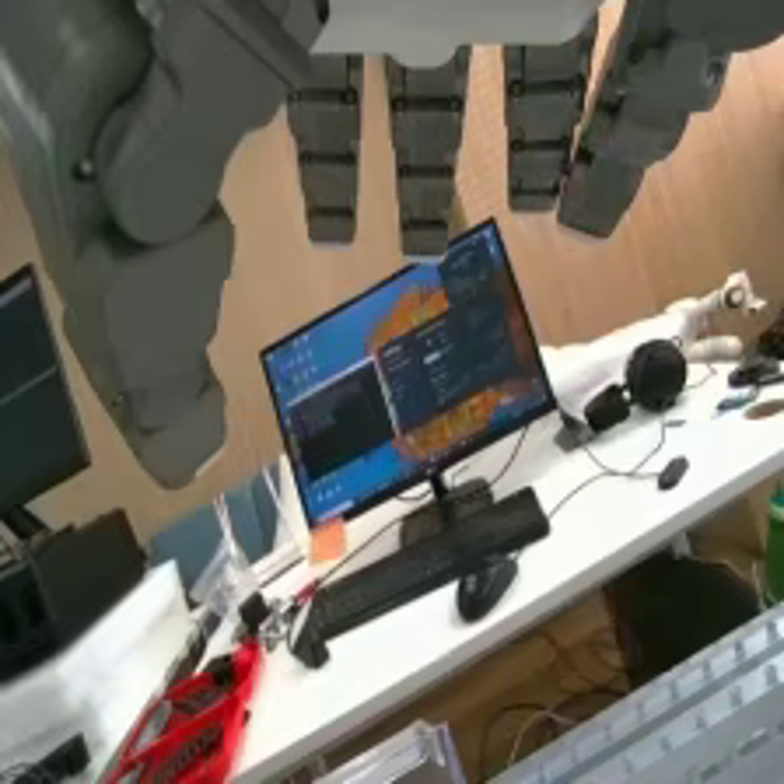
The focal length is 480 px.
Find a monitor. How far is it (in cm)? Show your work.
Position in the image: (435, 362)
Opposite edges: (287, 447), (527, 311)
Apparent span = sqrt((527 - 287)**2 + (447 - 311)**2) = 276 px
Actual span ~ 53.9 cm
Depth = focal length * actual span / apparent span = 480 * 53.9 / 276 = 93.7 cm
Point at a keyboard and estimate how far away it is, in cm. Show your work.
Position in the image: (519, 519)
Opposite edges: (313, 621), (539, 510)
Apparent span = sqrt((539 - 313)**2 + (621 - 510)**2) = 252 px
Actual span ~ 40.5 cm
Depth = focal length * actual span / apparent span = 480 * 40.5 / 252 = 77.1 cm
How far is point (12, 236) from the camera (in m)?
2.53
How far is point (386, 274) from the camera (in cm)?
264.5
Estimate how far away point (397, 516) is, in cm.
112.2
